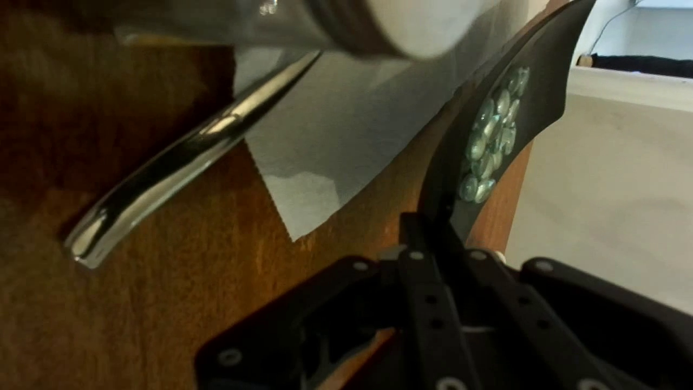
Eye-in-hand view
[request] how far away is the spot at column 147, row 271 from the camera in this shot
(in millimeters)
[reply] 154mm.
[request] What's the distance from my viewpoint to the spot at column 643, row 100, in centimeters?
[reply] 142.6cm.
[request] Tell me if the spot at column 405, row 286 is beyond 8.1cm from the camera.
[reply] Yes.
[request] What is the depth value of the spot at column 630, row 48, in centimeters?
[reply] 369.1cm.
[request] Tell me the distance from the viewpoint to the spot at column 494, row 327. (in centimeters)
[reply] 9.8cm.
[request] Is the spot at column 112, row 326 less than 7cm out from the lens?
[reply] No.
